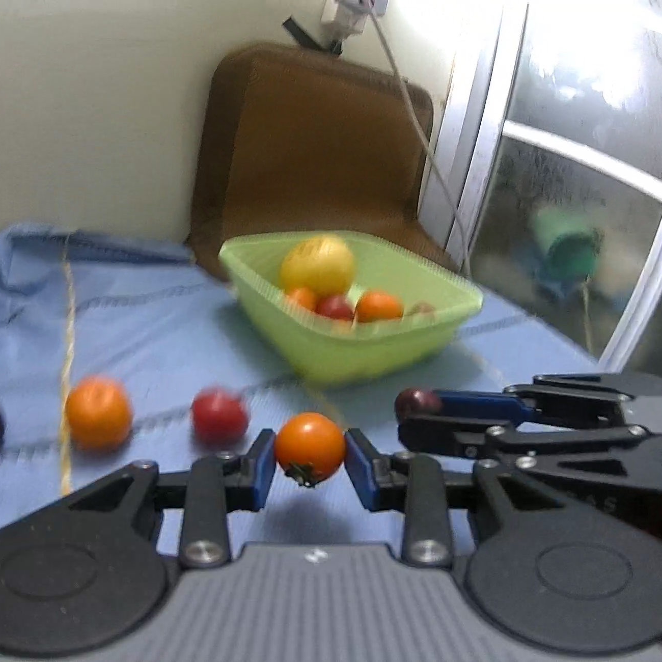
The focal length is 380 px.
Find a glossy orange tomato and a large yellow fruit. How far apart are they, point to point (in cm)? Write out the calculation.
Glossy orange tomato: at (309, 448), depth ≈ 13.3 cm
Large yellow fruit: at (318, 263), depth ≈ 29.4 cm
Offset across the image ≈ 10.4 cm
Depth offset = 29.4 - 13.3 = 16.1 cm
Straight-line distance = √(offset across the image² + depth offset²) = √(10.4² + 16.1²) = 19.2 cm
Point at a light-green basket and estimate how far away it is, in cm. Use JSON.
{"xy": [358, 352], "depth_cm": 22.9}
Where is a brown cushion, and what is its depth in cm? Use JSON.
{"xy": [307, 153], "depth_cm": 43.8}
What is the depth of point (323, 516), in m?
0.170
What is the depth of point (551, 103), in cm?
42.1
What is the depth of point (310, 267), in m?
0.294
